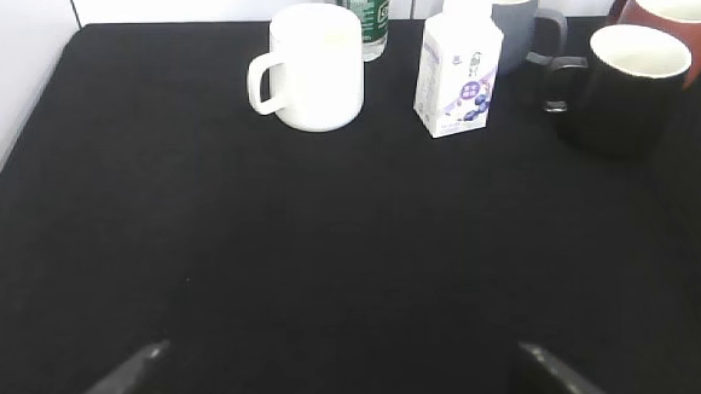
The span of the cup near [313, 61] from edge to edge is 4.0in.
